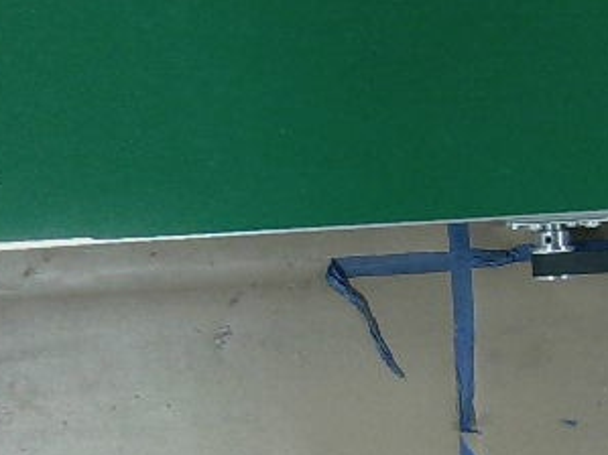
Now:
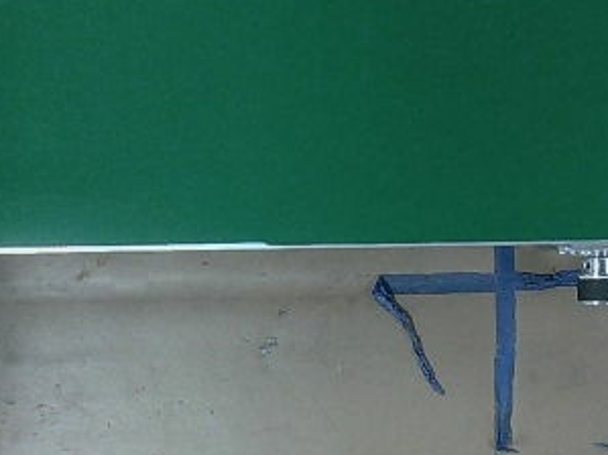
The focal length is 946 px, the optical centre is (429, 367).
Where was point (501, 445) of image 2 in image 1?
[464, 427]
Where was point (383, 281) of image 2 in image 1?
[335, 264]
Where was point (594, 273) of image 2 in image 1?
[548, 247]
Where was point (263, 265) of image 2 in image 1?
[212, 253]
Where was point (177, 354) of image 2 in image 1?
[130, 348]
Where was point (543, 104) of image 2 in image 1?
[483, 76]
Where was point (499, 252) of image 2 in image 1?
[453, 230]
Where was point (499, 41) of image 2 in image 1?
[434, 12]
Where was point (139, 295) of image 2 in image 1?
[88, 290]
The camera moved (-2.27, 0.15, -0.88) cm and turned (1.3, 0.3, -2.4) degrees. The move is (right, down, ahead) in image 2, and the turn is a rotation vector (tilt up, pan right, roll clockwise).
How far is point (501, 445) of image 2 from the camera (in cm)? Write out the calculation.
In image 1: (464, 427)
Lens distortion: small
Without the rotation = (464, 427) rotated by (-1.3, -0.3, 2.4) degrees = (456, 450)
Parallax in x = 456 - 501 = -45 px
Pixels from centre = 456 - 429 = 27 px
Depth = (focal length · move right - pixels from centre · move ahead) / parallax = (946 · (-2.27) - 27 · (-0.88)) / (-45) = (-2147.42 - (-23.76)) / (-45) = -2123.66 / (-45) = 47.2 cm
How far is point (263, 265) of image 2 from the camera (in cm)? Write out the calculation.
In image 1: (212, 253)
Lens distortion: small
Without the rotation = (212, 253) rotated by (-1.3, -0.3, 2.4) degrees = (212, 266)
Parallax in x = 212 - 263 = -51 px
Pixels from centre = 212 - 429 = -217 px
Depth = (focal length · move right - pixels from centre · move ahead) / parallax = (946 · (-2.27) - (-217) · (-0.88)) / (-51) = (-2147.42 - 190.96) / (-51) = -2338.38 / (-51) = 45.9 cm
